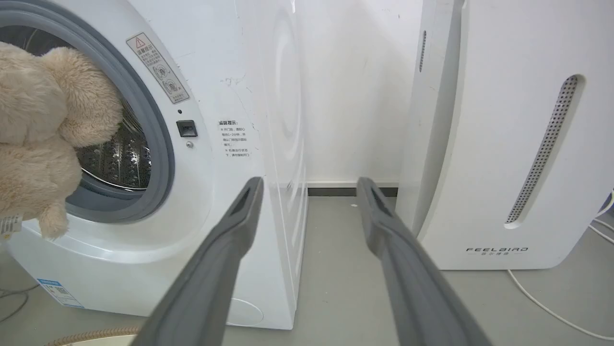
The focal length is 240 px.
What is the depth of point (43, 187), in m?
0.251
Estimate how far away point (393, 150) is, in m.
0.826
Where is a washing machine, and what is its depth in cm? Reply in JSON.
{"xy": [197, 58], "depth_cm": 24.0}
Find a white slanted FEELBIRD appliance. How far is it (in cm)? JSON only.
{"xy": [506, 185], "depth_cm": 45.3}
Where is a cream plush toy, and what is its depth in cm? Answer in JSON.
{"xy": [60, 104], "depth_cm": 25.3}
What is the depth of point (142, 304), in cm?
51.5
